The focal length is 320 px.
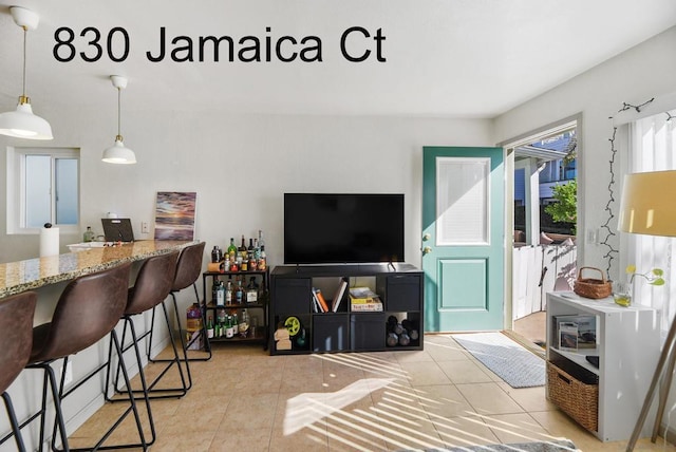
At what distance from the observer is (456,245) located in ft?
11.1

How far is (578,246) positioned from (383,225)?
1.56m

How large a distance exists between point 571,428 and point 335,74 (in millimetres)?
2769

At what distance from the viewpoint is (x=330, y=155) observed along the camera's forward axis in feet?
11.1

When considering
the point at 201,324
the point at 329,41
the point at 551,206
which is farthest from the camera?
the point at 551,206

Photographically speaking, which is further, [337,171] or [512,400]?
[337,171]

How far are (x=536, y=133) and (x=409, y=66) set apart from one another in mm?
1453

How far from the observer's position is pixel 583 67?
7.59 feet

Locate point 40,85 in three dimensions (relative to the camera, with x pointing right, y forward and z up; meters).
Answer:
(-2.42, 2.64, 1.15)

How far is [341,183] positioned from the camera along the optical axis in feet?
11.1

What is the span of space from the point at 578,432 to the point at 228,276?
2.91 m

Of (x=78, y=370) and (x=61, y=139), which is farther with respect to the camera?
(x=61, y=139)

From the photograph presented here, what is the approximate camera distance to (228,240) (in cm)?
331

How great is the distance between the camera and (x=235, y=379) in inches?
97.7

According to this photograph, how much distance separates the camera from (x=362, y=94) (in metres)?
2.82

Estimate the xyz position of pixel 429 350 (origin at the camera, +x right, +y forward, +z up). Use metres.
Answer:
(0.85, 3.01, -1.15)

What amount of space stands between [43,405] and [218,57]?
2.12m

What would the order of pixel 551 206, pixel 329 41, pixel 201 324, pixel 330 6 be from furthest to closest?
1. pixel 551 206
2. pixel 201 324
3. pixel 329 41
4. pixel 330 6

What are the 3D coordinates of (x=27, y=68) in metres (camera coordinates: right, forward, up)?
(-2.23, 2.32, 1.13)

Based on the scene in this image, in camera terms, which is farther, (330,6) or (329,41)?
(329,41)

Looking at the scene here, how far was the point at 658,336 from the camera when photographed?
1.81 m

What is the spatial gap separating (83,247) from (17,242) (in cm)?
91

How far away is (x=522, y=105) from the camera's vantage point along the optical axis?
10.2ft
